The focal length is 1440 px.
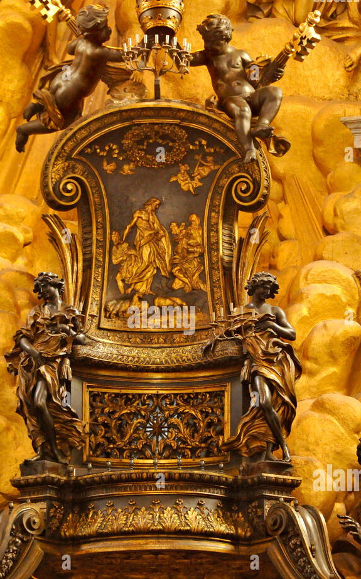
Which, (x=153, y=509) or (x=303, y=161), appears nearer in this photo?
(x=153, y=509)

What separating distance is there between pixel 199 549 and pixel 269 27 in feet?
19.3

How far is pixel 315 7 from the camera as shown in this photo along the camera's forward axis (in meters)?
14.3

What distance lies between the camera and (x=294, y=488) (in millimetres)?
11139

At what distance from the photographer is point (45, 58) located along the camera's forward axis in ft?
48.1

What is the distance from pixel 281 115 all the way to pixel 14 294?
3144 mm

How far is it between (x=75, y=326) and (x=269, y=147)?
258cm

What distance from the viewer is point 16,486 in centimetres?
1107

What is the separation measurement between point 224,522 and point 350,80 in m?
5.23

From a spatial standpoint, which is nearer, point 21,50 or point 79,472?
point 79,472

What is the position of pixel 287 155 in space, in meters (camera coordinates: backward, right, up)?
(-14.02, 1.04, 1.30)

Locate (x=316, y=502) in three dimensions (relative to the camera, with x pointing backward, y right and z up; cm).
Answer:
(-1219, 115, -181)

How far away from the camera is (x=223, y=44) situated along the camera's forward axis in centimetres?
1266

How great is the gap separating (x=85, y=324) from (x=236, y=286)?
131cm

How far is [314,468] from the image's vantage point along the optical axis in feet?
40.4

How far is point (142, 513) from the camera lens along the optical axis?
10743mm

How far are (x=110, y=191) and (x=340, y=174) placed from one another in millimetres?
2419

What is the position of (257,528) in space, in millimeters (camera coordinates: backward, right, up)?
(-10851, 585, -1809)

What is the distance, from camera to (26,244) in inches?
541

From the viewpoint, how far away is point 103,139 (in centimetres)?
1242
